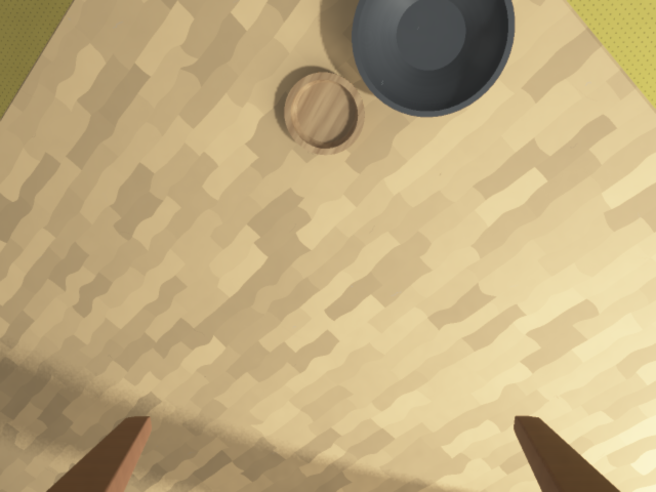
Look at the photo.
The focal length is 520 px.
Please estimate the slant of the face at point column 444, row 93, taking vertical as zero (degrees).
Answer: around 46°
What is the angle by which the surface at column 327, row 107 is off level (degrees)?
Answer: around 0°
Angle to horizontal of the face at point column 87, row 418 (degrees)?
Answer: around 0°
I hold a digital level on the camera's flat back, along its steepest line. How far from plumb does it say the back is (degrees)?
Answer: around 64°
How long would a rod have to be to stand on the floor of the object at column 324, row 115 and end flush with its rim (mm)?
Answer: around 8 mm
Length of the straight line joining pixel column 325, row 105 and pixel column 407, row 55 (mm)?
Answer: around 67 mm
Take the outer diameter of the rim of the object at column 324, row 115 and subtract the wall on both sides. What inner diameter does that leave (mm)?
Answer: around 49 mm
